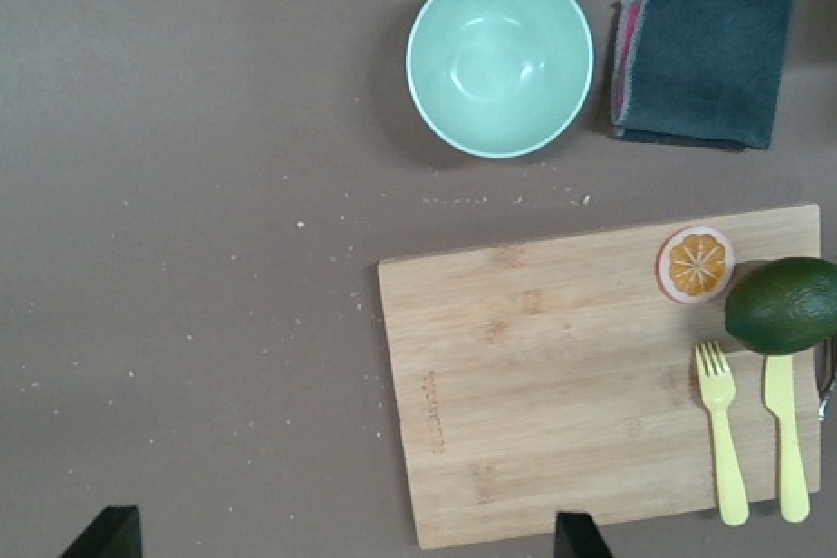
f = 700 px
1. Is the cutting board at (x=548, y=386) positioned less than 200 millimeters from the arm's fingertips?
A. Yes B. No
B.
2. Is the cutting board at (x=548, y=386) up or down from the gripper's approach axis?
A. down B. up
A.
